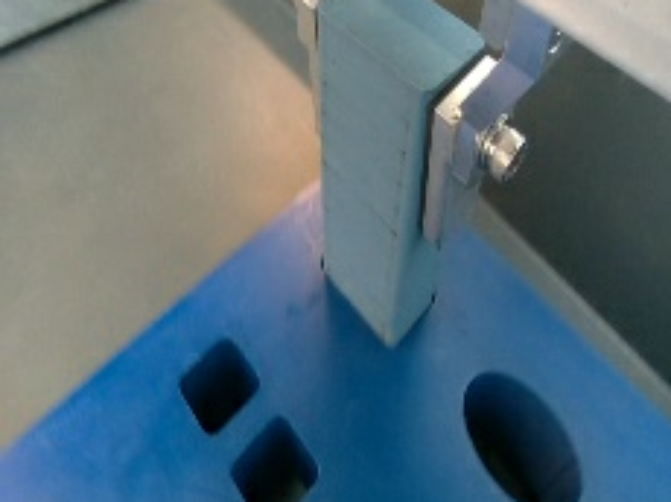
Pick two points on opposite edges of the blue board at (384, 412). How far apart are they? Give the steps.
Physical span ≈ 21.5 cm
Edges: (53, 412), (657, 412)
Span in pixels = 657 - 53 = 604 px
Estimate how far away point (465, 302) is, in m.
0.18
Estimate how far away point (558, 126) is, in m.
0.23
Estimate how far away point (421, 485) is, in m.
0.15
